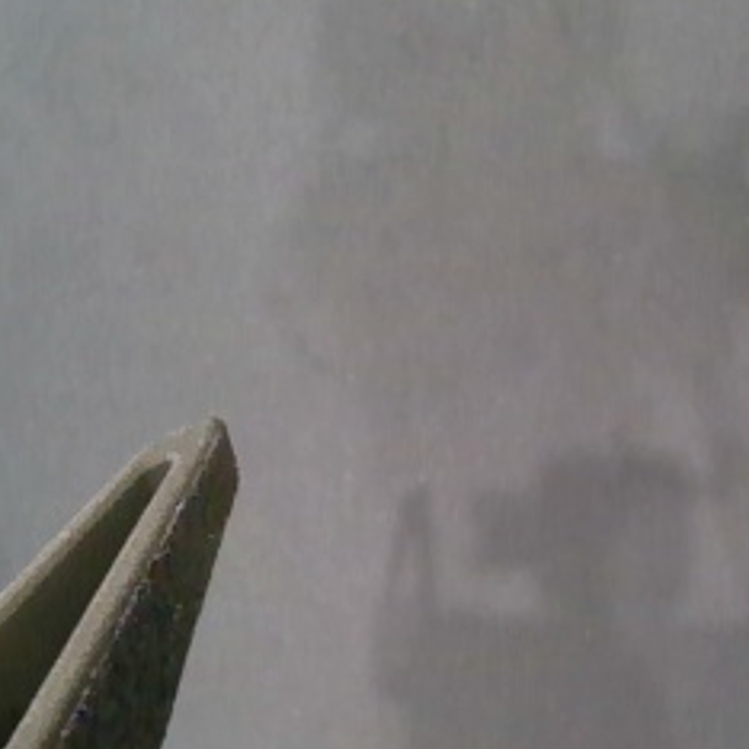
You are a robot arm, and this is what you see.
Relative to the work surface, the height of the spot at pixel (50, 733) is 22 cm.
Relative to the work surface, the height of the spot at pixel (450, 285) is 0 cm.
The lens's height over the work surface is 29 cm.
